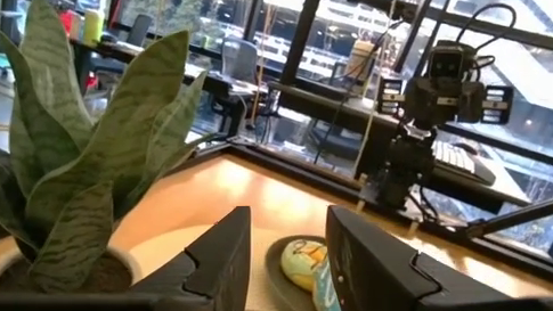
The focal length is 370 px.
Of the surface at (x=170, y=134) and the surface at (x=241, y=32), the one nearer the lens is the surface at (x=170, y=134).
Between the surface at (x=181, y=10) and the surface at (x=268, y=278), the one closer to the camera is the surface at (x=268, y=278).
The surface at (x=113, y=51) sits 11.7 ft from the camera.
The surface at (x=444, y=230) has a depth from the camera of 2.7 ft.
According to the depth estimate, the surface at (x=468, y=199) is 4.0 ft from the camera.
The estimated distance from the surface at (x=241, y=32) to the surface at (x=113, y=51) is 4.3 ft.
